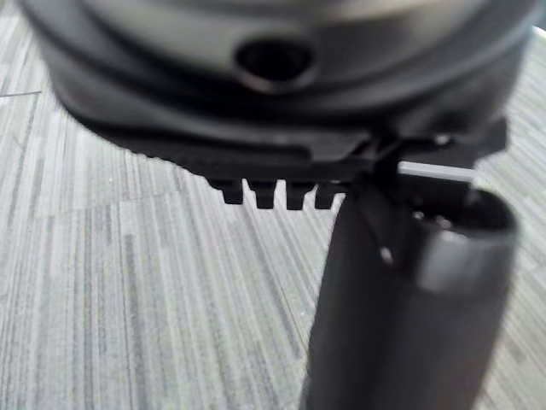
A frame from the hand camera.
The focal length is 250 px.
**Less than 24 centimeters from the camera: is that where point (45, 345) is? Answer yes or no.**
no

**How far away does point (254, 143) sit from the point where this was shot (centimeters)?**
4.6 centimeters

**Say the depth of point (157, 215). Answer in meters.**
0.515 meters

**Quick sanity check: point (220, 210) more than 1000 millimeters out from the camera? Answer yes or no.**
no

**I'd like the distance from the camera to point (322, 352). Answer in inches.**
2.4 inches

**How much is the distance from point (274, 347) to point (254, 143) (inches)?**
17.6 inches

